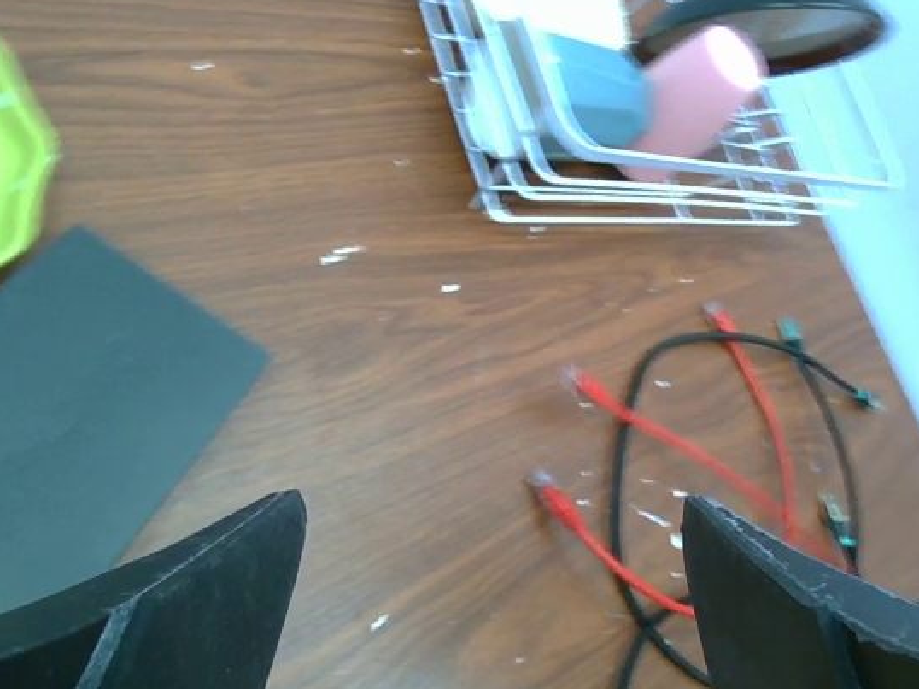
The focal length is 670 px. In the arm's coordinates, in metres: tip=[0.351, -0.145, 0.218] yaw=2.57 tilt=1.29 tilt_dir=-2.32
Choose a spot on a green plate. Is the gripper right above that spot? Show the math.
Green plate: at (12, 139)
Spot straight below the gripper: (274, 594)
Offset right in the image ~ -0.143 m
Offset up in the image ~ 0.186 m
Image right, in the arm's axes = (cos(yaw), sin(yaw)) = (cos(2.57), sin(2.57)) = (-0.841, 0.541)
Image up, in the arm's axes = (-sin(yaw), cos(yaw)) = (-0.541, -0.841)
Move = offset right * image right + offset up * image up = -0.143 * (-0.841, 0.541) + 0.186 * (-0.541, -0.841) = (0.020, -0.234) m
Goal = tip + move = (0.351, -0.145) + (0.020, -0.234) = (0.371, -0.379) m
Distance to move = sqrt(0.020**2 + (-0.234)**2) = 0.235 m
Lined up (within 0.02 m)? 0.235 >= 0.02, so no
